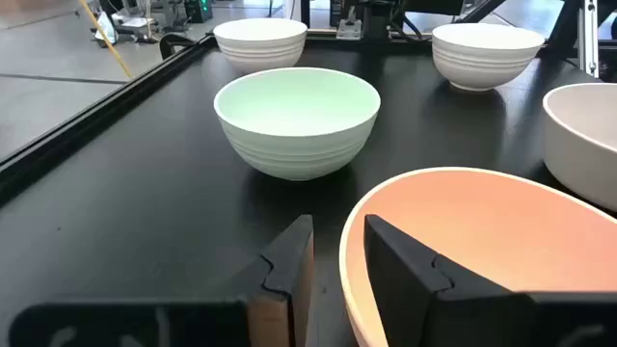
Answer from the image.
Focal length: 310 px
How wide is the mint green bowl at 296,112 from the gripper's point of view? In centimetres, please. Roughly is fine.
12 centimetres.
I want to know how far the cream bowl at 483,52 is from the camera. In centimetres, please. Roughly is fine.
41 centimetres.
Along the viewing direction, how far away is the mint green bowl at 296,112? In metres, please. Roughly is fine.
0.36 metres.
